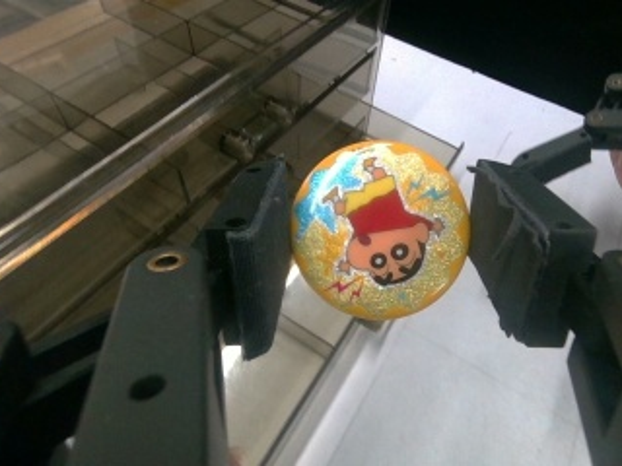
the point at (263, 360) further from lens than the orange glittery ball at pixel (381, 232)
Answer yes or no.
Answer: yes
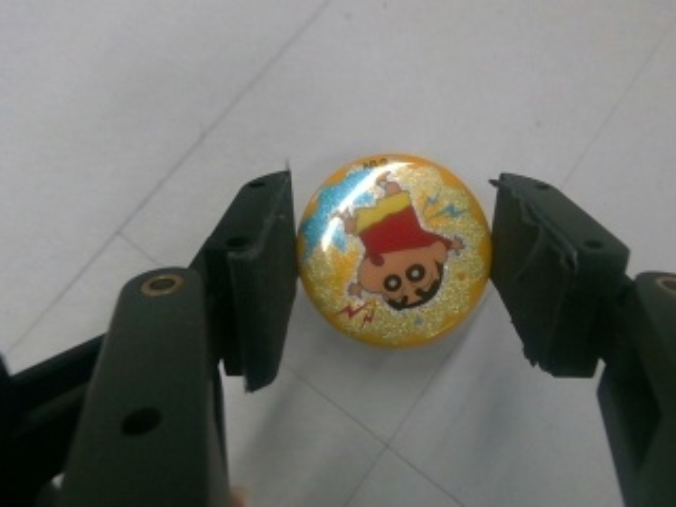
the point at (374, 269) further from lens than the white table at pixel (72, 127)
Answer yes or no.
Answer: no
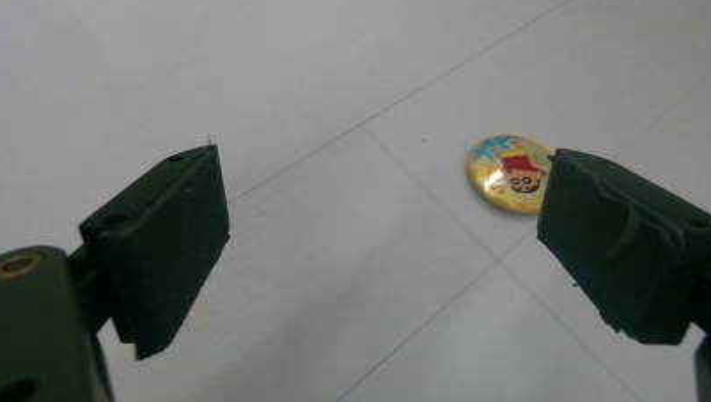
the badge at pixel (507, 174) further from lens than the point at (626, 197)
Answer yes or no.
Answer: yes
